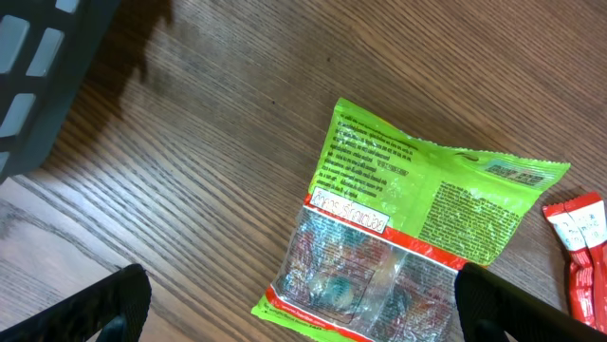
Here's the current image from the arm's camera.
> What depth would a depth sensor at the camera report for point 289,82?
8 inches, roughly.
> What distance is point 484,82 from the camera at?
Around 8 inches.
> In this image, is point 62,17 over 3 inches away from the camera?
Yes
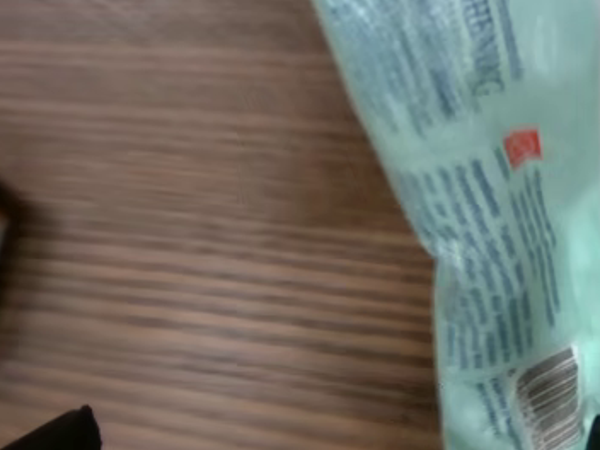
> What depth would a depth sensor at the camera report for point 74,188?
5 inches, roughly.
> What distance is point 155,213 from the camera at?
Around 5 inches.
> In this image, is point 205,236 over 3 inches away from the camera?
Yes
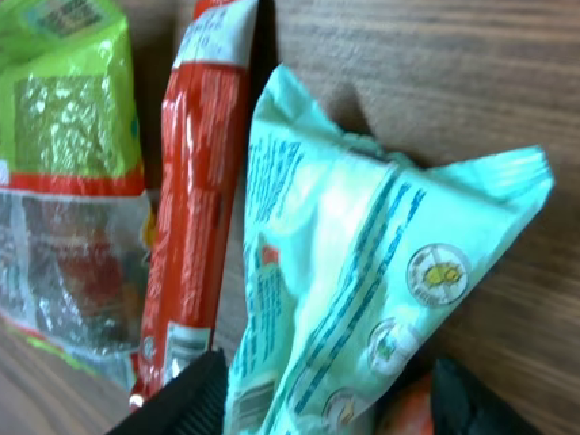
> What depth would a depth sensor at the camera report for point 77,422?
11 inches, roughly.
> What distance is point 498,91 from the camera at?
Around 4 inches.
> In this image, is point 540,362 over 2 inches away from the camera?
Yes
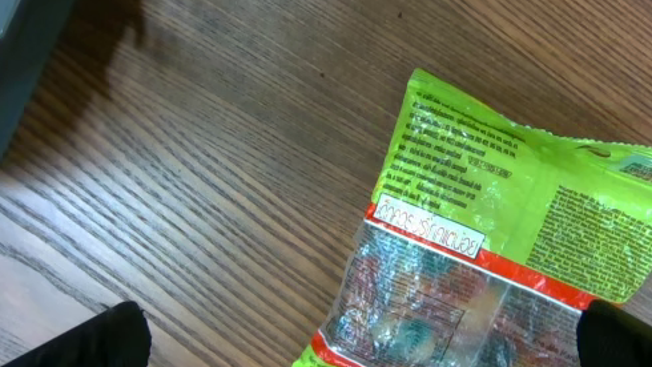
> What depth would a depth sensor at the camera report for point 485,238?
7 inches, roughly.
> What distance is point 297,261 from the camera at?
Around 9 inches.
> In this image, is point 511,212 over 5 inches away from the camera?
Yes
